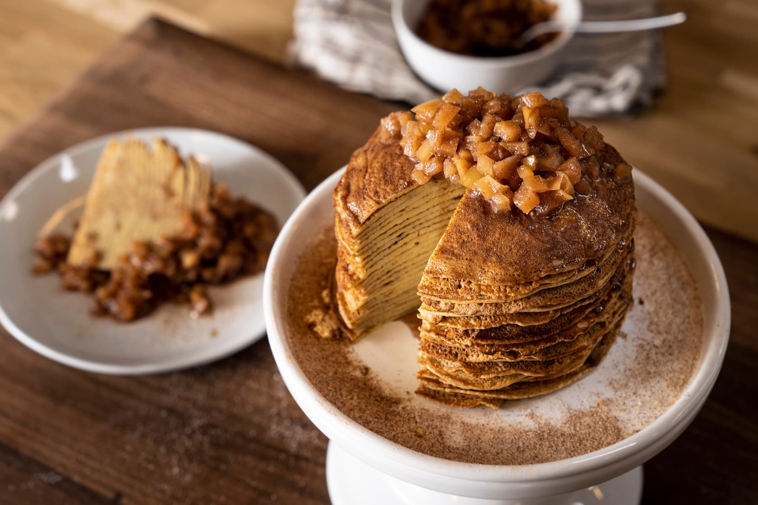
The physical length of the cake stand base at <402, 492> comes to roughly 8.5 in.
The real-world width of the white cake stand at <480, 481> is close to 9.3 in.
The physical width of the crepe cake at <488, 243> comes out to 7.2 in.
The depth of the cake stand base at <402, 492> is 28.0 in.
